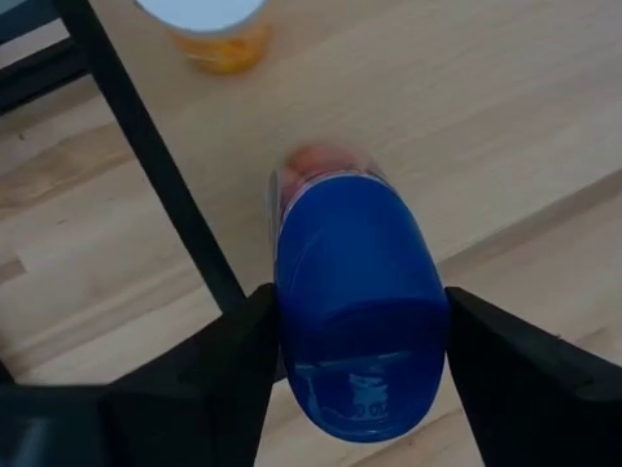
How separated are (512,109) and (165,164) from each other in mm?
154

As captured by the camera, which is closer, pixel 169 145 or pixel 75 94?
pixel 169 145

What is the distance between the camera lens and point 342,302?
0.088 metres

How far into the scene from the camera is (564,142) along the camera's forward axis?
0.195 m

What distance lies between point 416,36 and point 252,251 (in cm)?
12.0

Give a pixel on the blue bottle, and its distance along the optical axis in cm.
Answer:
(358, 311), 8.8 cm

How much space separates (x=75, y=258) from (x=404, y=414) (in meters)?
0.310

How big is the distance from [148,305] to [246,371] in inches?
11.52

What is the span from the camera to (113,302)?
33.7 centimetres

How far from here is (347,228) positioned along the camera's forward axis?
0.103m

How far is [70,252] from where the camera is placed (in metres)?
0.329

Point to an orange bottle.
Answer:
[218,25]

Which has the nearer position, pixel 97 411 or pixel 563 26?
pixel 97 411

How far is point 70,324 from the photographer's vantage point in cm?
33.7

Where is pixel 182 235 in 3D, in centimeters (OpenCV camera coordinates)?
(-4.8, 0.1, 15.7)

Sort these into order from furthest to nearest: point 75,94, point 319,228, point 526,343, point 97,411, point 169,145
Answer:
point 75,94 → point 169,145 → point 319,228 → point 526,343 → point 97,411

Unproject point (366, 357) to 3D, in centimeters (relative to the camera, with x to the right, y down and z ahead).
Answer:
(1.2, 2.7, 9.2)

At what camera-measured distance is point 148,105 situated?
0.179 meters

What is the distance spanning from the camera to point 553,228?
14.07 inches
